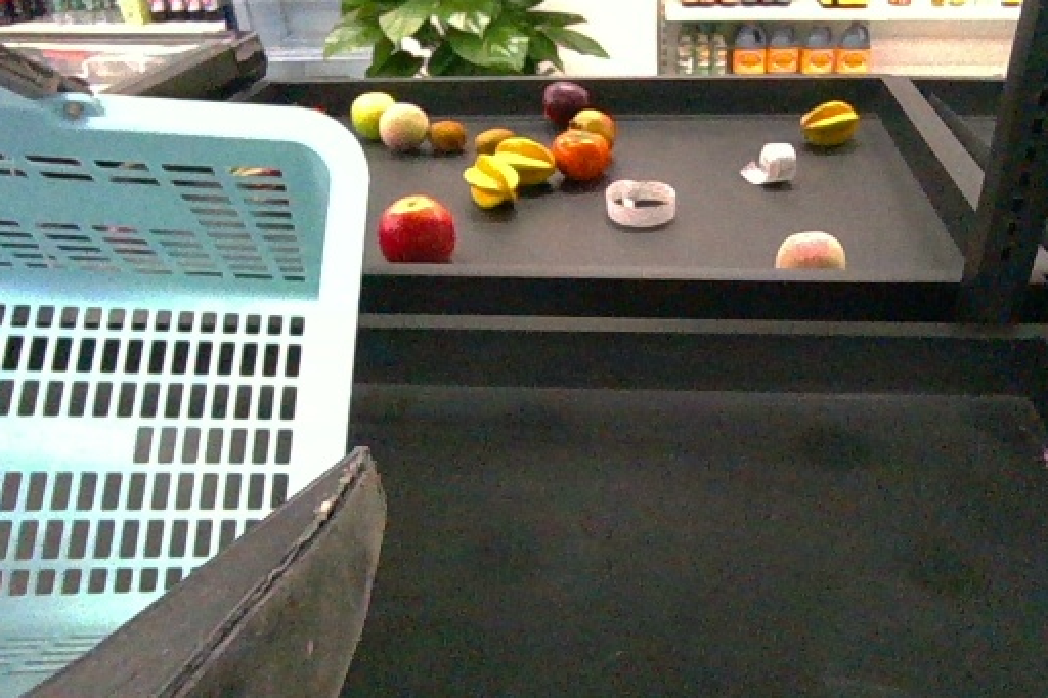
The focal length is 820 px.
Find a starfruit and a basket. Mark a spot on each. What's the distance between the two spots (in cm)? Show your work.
Starfruit: at (830, 125), depth ≈ 129.2 cm
Basket: at (170, 254), depth ≈ 45.0 cm
Offset across the image ≈ 61.6 cm
Depth offset = 129.2 - 45.0 = 84.2 cm
Distance = sqrt(offset across the image^2 + depth offset^2) = sqrt(61.6^2 + 84.2^2) = 104.3 cm
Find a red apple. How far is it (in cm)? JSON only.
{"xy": [565, 99], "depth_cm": 138.2}
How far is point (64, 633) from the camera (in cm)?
43.4
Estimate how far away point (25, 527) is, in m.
0.459
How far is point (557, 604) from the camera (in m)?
0.610
